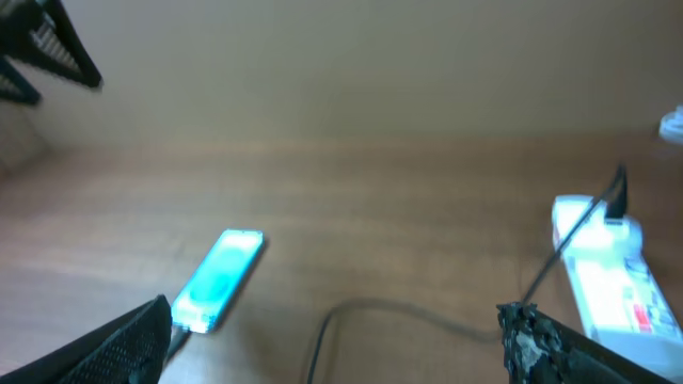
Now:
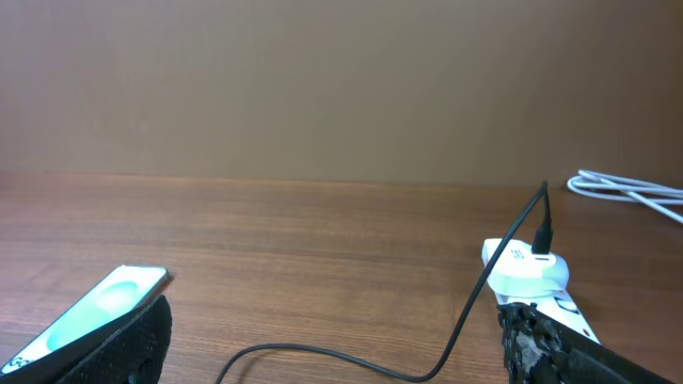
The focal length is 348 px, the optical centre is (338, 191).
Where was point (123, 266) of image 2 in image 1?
[228, 230]
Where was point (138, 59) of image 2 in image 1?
[207, 35]
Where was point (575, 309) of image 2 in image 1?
[646, 275]
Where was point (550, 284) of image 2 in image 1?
[620, 250]
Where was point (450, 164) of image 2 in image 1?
[521, 115]
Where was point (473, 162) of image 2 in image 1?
[547, 111]
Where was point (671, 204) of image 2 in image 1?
out of view
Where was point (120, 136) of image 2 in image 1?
[199, 108]
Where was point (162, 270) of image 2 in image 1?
[259, 234]
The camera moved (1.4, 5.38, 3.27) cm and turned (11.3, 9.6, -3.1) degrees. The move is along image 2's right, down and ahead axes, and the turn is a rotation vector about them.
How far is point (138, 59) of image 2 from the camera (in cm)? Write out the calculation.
Match in image 1: (207, 35)
Lens distortion: small
Without the rotation = (207, 35) rotated by (-11.3, -9.6, 3.1) degrees = (155, 95)
Disparity in y = 95 − 59 = 36 px
Pixels from centre = 95 − 191 = -96 px
Depth = (focal length × move down − pixels from centre × move ahead) ÷ disparity = (348 × 5.38 − (-96) × 3.27) ÷ 36 = (1872.24 − (-313.92)) ÷ 36 = 2186.16 ÷ 36 = 60.7 cm
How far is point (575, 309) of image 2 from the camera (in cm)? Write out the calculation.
Match in image 1: (646, 275)
Lens distortion: small
Without the rotation = (646, 275) rotated by (-11.3, -9.6, 3.1) degrees = (565, 351)
Disparity in y = 351 − 309 = 42 px
Pixels from centre = 351 − 191 = 160 px
Depth = (focal length × move down − pixels from centre × move ahead) ÷ disparity = (348 × 5.38 − 160 × 3.27) ÷ 42 = (1872.24 − 523.2) ÷ 42 = 1349.04 ÷ 42 = 32.1 cm
